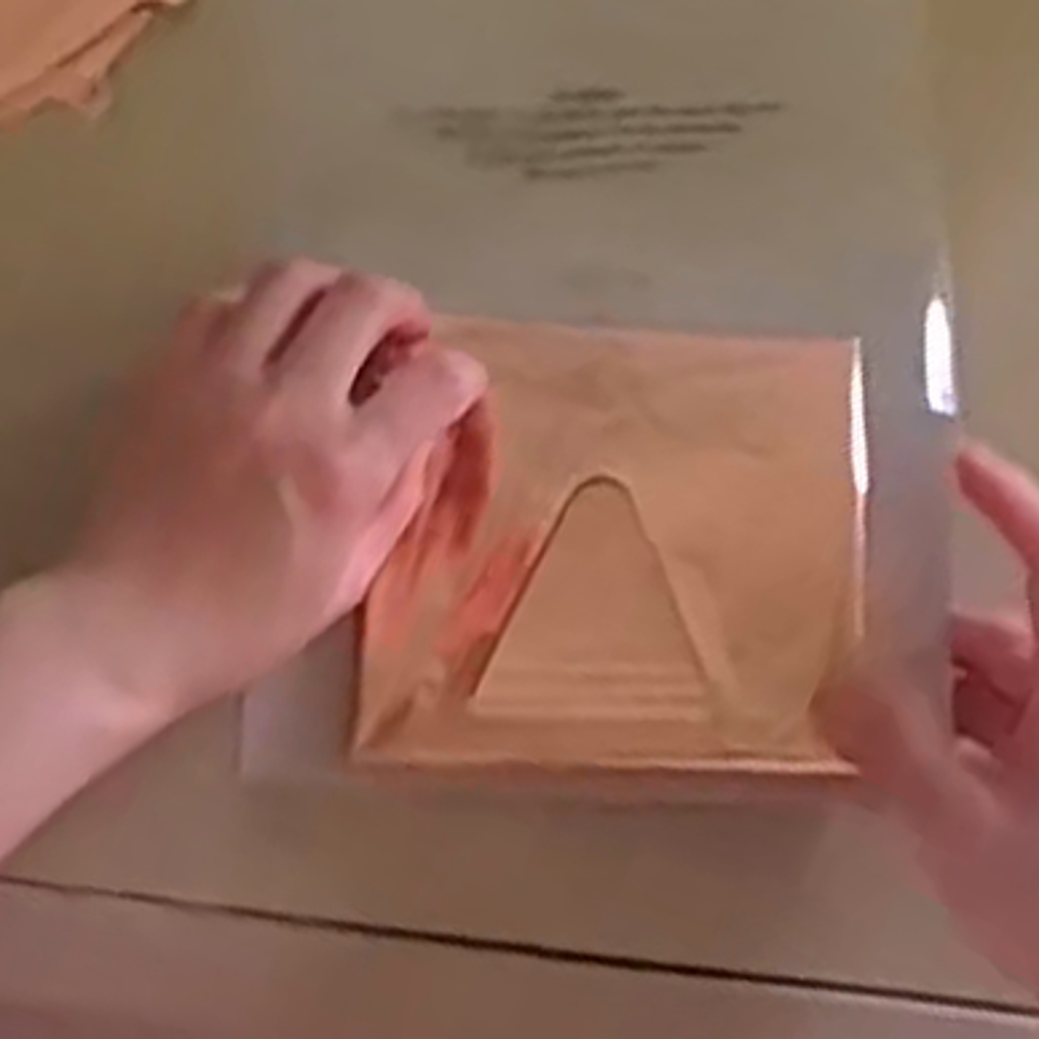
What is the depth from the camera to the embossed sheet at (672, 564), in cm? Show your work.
Edge pixels: (365, 596), (863, 596)
Actual size parallel to the image plane ≈ 13.6 cm
Apparent size = 863 - 365 = 498 px
Focal length ≈ 1900 px
Distance from the camera = focal length × actual size / apparent size = 1900 × 13.6 / 498 = 51.9 cm
